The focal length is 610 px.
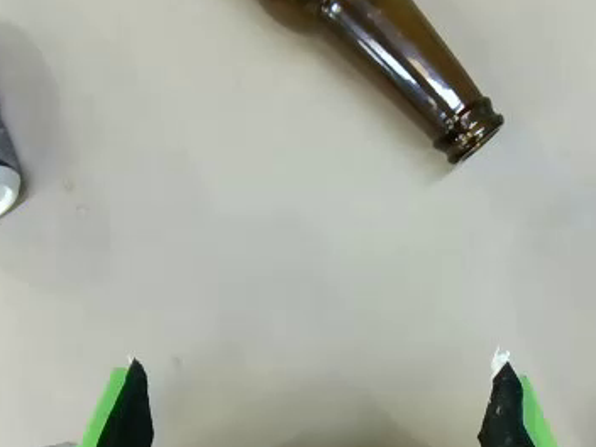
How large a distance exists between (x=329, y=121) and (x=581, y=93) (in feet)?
0.356

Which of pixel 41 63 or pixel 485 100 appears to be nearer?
pixel 485 100

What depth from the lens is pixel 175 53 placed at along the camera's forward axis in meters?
0.261

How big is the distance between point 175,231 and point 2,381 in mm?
110

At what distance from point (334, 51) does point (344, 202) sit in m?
0.064

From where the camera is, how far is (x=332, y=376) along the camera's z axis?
0.237m

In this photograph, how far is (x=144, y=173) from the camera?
0.256 m

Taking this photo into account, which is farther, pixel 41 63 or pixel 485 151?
pixel 41 63

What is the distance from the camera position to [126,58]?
0.263 meters

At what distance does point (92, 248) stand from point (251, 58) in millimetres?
107

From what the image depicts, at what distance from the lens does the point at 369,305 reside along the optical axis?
0.782 feet

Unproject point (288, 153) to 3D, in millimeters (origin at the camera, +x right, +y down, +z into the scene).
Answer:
(-4, -29, 249)

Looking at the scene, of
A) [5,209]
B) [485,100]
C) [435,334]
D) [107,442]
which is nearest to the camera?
[107,442]

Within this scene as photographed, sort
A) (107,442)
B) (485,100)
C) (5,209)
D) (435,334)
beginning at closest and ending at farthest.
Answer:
1. (107,442)
2. (485,100)
3. (435,334)
4. (5,209)

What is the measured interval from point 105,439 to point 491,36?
0.711 ft

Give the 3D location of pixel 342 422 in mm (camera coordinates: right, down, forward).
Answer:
(18, 79, 234)

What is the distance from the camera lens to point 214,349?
24.4cm

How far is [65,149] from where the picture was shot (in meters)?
0.262

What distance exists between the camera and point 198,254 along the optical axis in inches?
9.80

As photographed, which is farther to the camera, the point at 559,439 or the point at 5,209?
the point at 5,209

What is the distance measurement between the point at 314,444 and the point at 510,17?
196 millimetres

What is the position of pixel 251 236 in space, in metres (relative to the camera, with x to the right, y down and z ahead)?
(-0.019, 0.005, 0.247)

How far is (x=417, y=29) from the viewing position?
0.209 m
